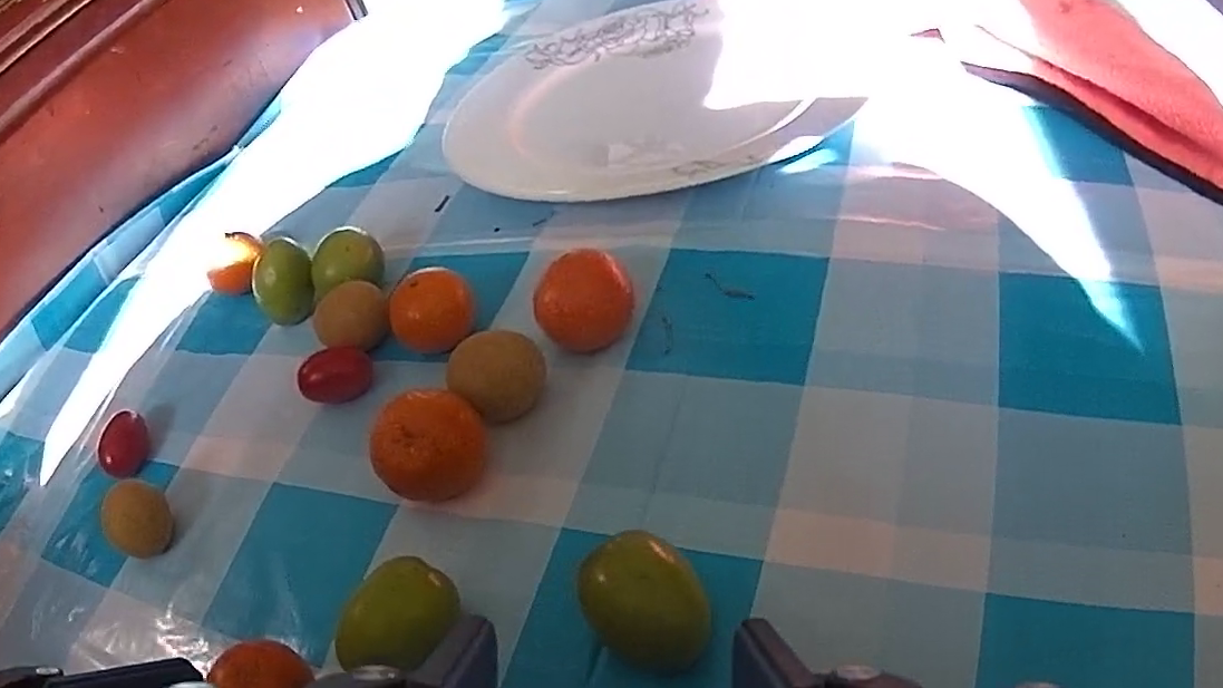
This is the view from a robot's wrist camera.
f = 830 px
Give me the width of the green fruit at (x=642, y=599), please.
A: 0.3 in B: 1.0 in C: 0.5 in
B

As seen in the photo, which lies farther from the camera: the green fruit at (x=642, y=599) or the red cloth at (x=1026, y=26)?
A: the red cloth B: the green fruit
A

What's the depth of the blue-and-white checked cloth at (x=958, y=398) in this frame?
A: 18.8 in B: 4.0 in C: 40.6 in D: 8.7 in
D

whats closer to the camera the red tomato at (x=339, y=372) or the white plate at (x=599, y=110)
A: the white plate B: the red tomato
B

